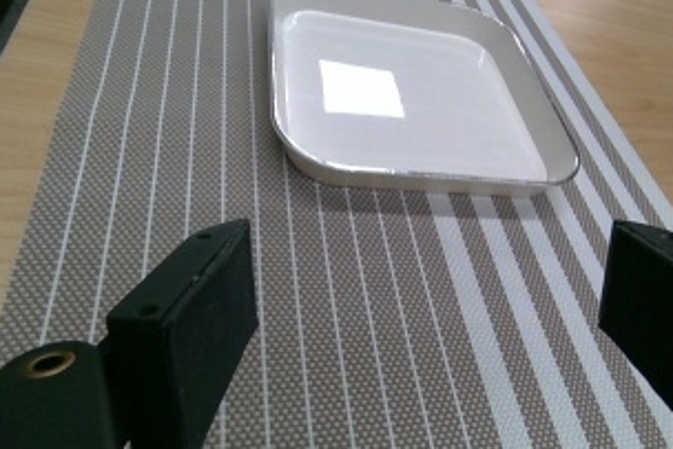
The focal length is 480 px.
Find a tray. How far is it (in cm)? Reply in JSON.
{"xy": [415, 109], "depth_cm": 25.5}
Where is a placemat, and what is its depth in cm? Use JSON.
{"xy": [435, 372], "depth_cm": 16.9}
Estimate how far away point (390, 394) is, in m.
0.159
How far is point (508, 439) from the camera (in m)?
0.161
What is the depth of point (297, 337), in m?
0.163
